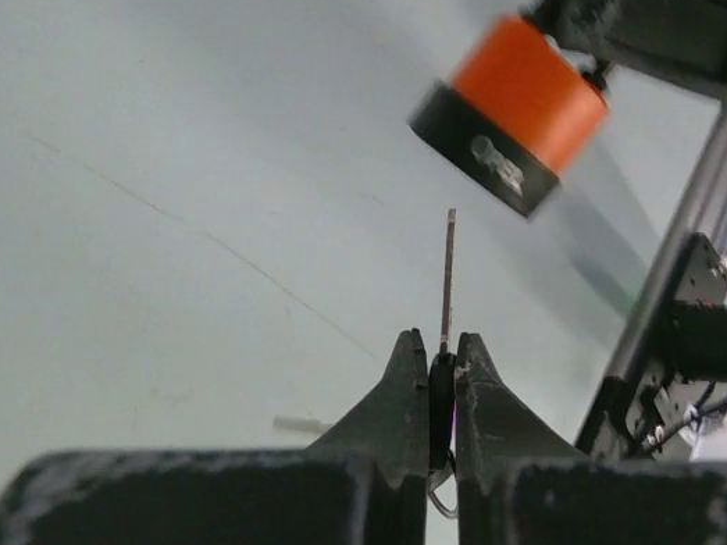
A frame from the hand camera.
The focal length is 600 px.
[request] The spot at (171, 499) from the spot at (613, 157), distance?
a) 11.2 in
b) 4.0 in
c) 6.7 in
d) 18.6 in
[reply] d
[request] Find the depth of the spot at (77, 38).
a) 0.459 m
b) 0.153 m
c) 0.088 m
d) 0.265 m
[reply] d
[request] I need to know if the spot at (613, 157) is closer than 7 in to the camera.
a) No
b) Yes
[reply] a
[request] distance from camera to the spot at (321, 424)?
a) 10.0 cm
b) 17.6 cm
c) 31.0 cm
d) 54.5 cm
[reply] c
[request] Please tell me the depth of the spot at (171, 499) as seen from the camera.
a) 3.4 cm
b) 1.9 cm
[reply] a
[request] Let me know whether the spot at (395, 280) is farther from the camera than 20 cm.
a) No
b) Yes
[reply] b
